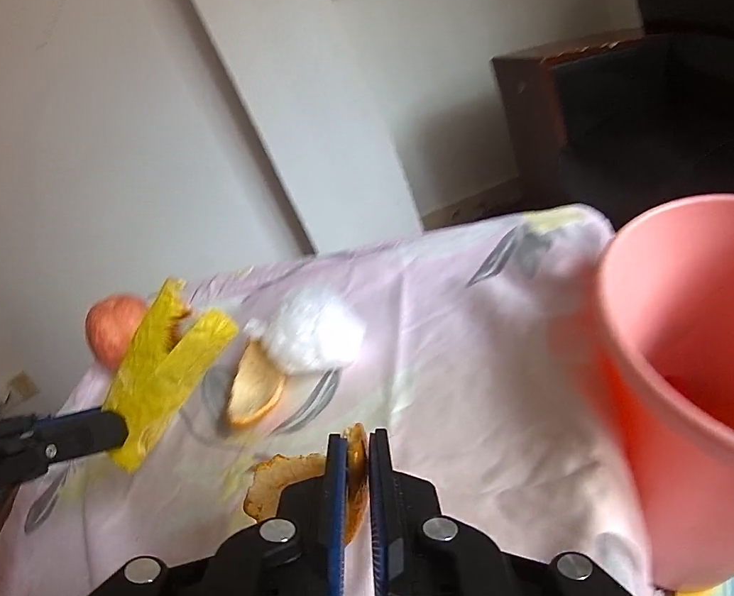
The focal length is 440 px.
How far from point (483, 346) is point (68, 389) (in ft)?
4.518

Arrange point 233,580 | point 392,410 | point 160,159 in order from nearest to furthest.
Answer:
point 233,580 < point 392,410 < point 160,159

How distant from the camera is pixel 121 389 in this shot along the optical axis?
180 mm

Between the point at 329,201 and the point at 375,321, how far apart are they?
75.1 cm

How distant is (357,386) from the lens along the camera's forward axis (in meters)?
0.280

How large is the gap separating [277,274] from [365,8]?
0.994m

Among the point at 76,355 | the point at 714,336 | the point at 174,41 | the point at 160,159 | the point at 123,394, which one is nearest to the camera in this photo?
the point at 123,394

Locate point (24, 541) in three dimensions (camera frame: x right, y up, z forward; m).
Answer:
(-0.298, -0.204, 0.246)

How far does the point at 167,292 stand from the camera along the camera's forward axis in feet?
0.586

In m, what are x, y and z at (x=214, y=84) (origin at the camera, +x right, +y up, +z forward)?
(-0.359, 0.520, 0.919)

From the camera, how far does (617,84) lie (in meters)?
0.758

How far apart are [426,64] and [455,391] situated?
46.32 inches

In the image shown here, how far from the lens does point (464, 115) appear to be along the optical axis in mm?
1258

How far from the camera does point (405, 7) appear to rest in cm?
104.7

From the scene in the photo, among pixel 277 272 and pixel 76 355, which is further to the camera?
pixel 76 355

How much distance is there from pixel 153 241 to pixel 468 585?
1.165m

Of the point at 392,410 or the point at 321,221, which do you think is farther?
the point at 321,221

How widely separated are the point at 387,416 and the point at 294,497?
0.539ft

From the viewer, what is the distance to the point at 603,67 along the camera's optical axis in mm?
732

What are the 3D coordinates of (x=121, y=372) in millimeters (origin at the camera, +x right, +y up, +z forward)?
(-117, -34, 182)

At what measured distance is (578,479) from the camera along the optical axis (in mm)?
164

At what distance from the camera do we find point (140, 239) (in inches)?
40.86
